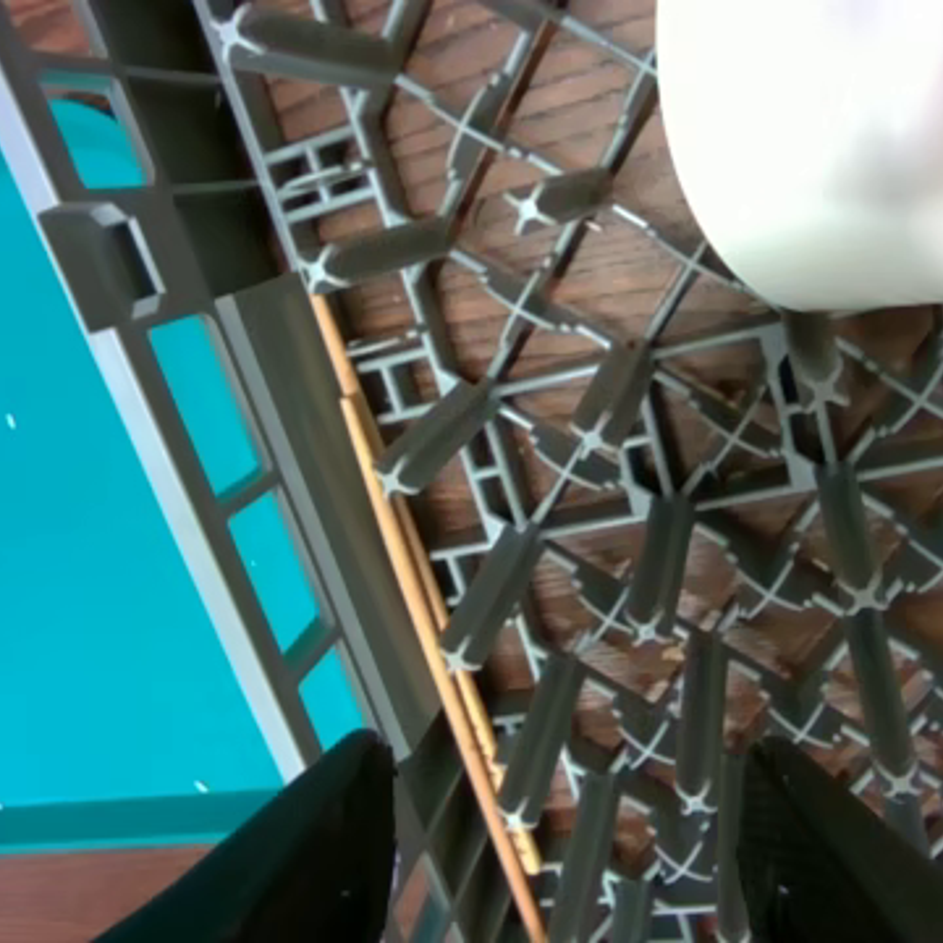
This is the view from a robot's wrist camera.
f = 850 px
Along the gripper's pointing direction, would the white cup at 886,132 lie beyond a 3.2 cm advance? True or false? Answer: True
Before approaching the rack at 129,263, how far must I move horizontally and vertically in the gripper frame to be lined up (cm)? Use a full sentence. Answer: It's 11.2 cm left and 2.9 cm up in the gripper's frame.
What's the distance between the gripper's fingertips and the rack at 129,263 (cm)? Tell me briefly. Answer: Distance from the fingertips to the rack at 129,263: 18.6 cm.
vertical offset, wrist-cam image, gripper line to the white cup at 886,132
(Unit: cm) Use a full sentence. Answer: In the end effector frame, the vertical misalignment between the approach axis and the white cup at 886,132 is 6.4 cm up.
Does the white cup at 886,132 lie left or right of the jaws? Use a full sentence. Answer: For alignment with the white cup at 886,132, the direction of travel is right.
